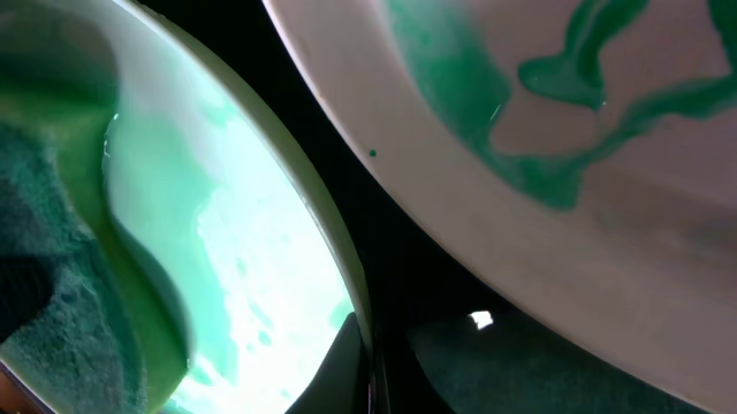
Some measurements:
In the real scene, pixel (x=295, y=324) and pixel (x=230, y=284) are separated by 0.023 m, point to point.
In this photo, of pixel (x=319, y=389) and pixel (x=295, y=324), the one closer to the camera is pixel (x=319, y=389).
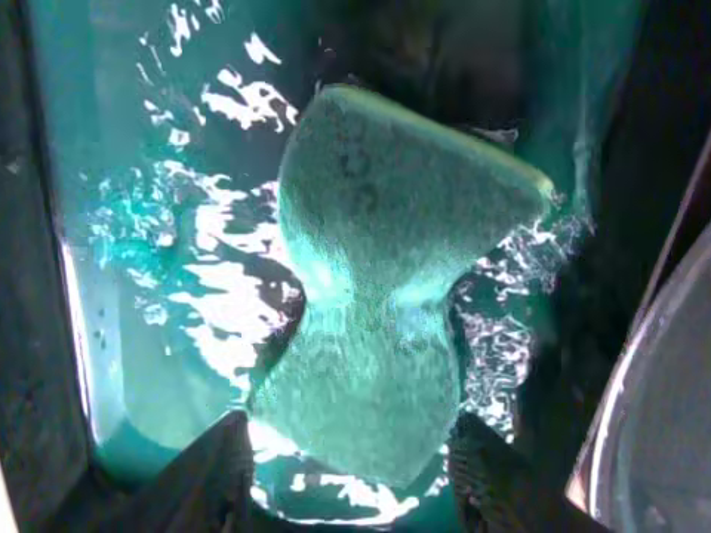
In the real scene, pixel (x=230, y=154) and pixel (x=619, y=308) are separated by 0.123 m, point to point.
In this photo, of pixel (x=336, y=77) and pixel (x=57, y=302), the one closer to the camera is pixel (x=336, y=77).
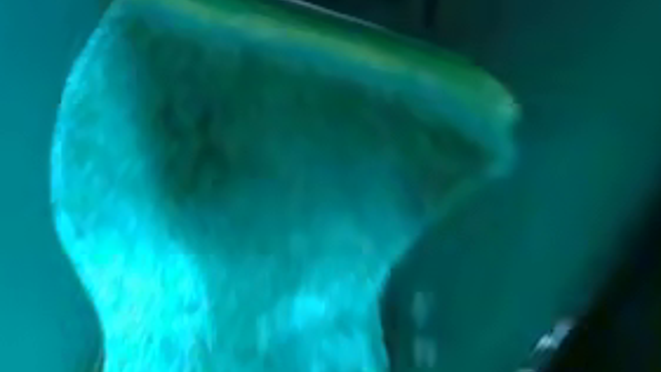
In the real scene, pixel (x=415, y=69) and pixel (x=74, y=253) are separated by 0.066 m, point to point.
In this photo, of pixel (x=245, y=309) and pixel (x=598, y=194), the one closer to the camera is pixel (x=245, y=309).
